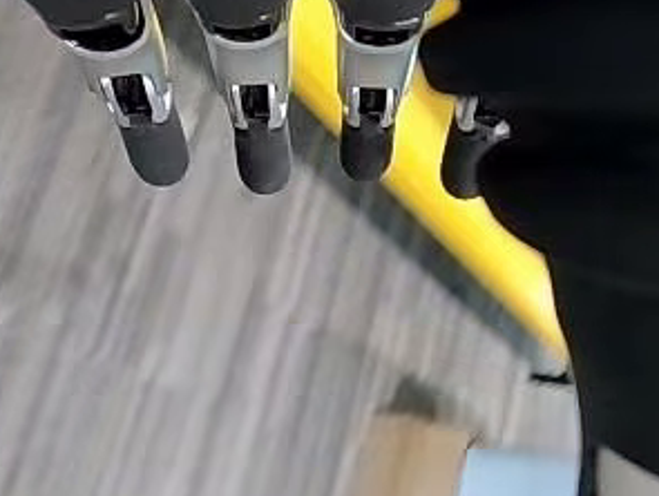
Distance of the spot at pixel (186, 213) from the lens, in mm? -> 695 millimetres
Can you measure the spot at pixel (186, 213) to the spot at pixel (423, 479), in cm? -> 46 centimetres
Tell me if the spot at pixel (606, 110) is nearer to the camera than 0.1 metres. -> yes
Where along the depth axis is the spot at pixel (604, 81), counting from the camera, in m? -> 0.05 metres
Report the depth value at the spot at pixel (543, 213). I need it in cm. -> 6 centimetres
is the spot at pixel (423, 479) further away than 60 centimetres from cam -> yes
